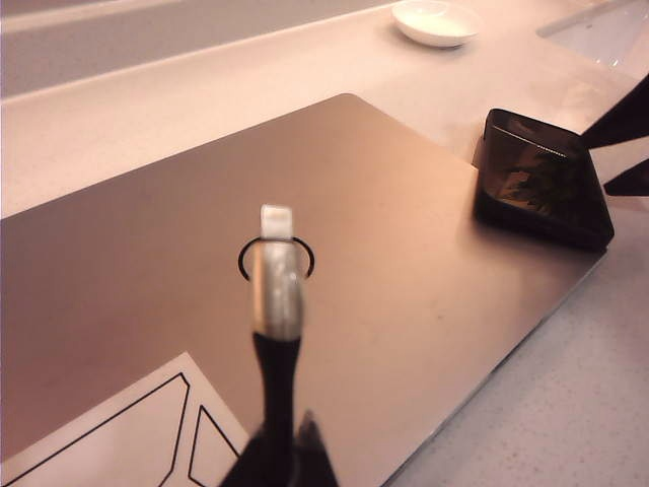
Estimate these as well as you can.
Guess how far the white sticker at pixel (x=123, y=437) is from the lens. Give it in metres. 0.177
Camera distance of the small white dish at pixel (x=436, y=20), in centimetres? 54.5
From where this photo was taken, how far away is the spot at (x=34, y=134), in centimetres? 33.5
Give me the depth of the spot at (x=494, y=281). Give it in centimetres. 24.8
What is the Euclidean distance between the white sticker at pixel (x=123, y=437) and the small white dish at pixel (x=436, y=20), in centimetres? 53.9
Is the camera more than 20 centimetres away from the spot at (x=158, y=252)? yes
